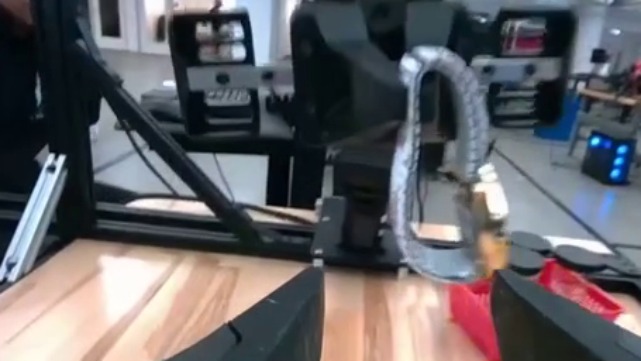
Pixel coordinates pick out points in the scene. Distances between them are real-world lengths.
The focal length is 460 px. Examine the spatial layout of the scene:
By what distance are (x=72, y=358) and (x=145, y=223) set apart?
26.6cm

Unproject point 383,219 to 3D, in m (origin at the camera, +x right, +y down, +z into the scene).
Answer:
(0.082, 0.050, 0.579)

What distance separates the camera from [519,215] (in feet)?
10.911

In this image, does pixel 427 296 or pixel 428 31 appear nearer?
pixel 428 31

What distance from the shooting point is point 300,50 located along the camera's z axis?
19.5 centimetres

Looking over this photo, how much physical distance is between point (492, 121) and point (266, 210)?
1.776 feet

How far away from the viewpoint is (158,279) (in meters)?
0.526

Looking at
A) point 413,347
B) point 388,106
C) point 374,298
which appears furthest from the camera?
point 374,298

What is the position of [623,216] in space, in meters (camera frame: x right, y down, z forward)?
(2.456, 0.286, 3.464)

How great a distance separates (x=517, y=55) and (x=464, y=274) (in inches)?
4.79

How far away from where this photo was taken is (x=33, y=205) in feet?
1.784

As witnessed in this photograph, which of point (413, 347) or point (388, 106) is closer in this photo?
point (388, 106)

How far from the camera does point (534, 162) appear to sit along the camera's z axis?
4.836 meters

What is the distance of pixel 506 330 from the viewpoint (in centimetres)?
9.0

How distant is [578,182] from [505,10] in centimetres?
476.8

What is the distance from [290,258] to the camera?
0.590 m

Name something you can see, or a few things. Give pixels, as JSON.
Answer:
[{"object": "silvery ring", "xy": [443, 151]}]

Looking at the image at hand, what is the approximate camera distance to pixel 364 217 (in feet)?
1.871
